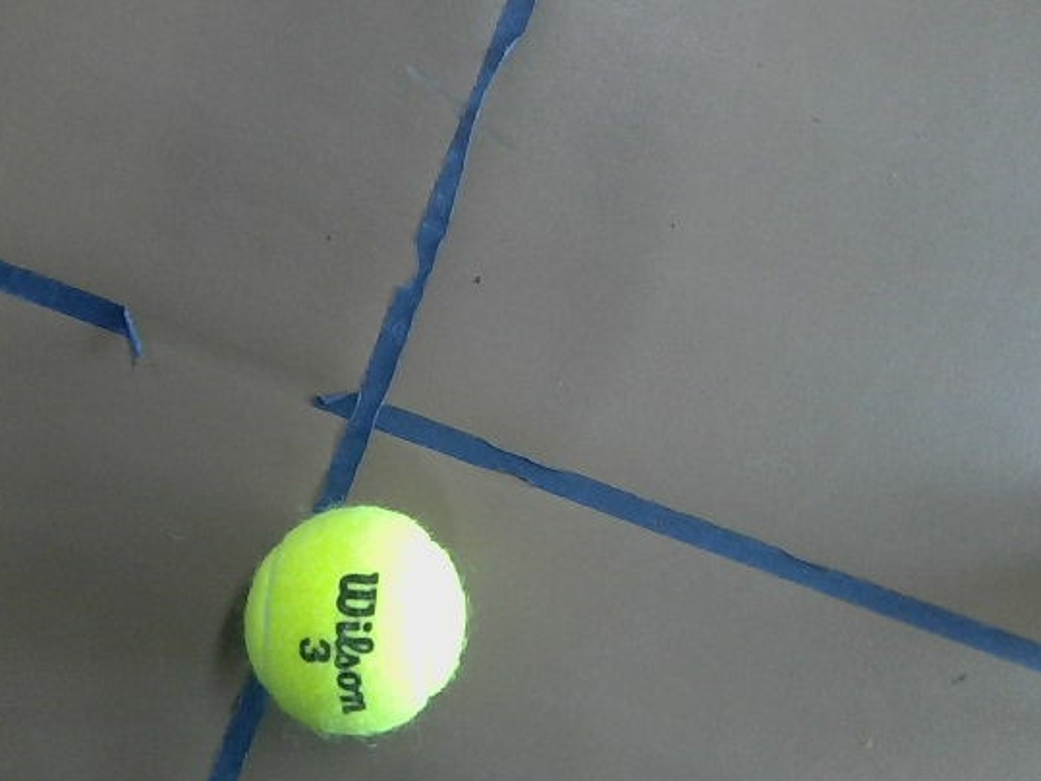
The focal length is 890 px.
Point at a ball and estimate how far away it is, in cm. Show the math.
Position in the image: (354, 607)
Opposite edges: (277, 699), (434, 542)
Size in pixels = sqrt((434 - 277)^2 + (699 - 542)^2) = 222 px
Physical size: about 6.5 cm
Depth = focal length * physical size / size in pixels = 890 * 6.5 / 222 = 26.1 cm
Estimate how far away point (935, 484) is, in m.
0.333
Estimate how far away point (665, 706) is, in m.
0.327
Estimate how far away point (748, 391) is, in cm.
32.7
